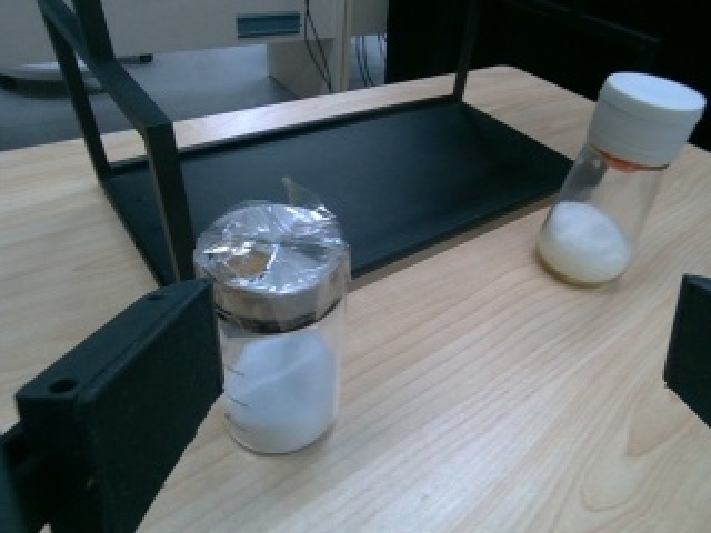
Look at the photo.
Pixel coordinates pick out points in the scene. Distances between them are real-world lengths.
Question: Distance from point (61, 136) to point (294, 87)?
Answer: Around 94.4 cm.

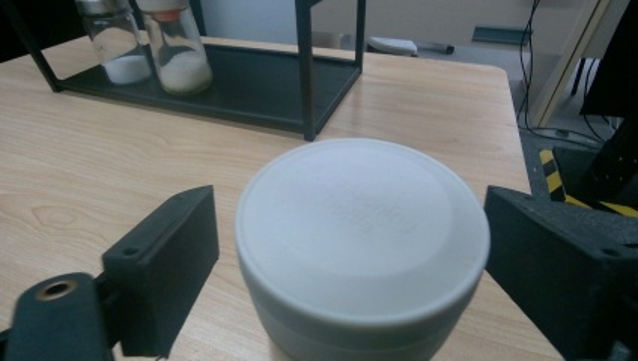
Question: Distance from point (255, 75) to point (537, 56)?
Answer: Around 142.6 cm.

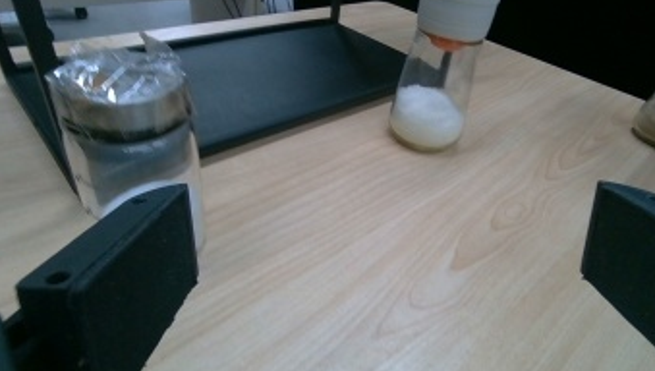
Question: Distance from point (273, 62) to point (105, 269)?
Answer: Around 40.6 cm.

